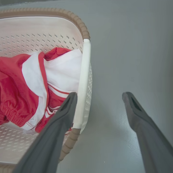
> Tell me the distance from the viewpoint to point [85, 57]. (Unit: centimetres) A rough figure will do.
16
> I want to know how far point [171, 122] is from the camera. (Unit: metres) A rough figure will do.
0.24
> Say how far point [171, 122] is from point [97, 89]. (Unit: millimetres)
183
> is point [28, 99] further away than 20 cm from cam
yes
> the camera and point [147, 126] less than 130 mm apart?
yes
